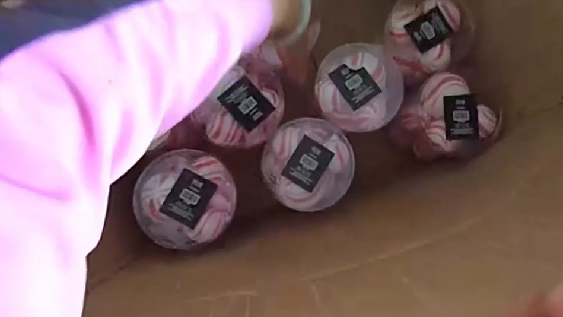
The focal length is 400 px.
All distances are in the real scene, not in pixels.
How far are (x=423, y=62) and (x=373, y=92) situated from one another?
0.096m

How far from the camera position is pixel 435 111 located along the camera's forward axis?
0.558m

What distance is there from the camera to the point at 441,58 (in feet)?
1.843

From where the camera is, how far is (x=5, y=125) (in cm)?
14.7

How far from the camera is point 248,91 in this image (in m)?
0.548

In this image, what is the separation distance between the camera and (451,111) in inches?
21.63

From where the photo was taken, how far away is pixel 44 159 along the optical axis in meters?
0.155

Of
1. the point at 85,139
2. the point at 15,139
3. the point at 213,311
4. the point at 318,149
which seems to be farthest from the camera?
the point at 318,149

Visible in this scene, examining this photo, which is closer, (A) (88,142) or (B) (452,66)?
(A) (88,142)

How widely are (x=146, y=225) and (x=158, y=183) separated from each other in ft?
0.180

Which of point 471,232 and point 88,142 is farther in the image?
point 471,232

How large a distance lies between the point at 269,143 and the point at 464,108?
0.921 ft

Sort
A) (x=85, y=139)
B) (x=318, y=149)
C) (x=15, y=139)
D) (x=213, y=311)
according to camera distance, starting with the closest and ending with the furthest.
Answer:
(x=15, y=139) < (x=85, y=139) < (x=213, y=311) < (x=318, y=149)

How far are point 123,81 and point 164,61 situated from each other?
0.089ft

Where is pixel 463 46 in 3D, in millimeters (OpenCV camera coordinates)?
(274, -169, 575)

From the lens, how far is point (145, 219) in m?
0.538

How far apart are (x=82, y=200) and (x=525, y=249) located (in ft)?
0.989

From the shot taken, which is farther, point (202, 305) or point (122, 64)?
point (202, 305)

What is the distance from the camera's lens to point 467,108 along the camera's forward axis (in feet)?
1.822

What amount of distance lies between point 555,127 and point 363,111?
9.18 inches

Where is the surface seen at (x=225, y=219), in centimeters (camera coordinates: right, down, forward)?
(-7.3, 8.0, 54.9)

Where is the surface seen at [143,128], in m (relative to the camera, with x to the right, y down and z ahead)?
(-0.071, -0.016, 0.215)

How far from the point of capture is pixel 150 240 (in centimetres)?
53.9
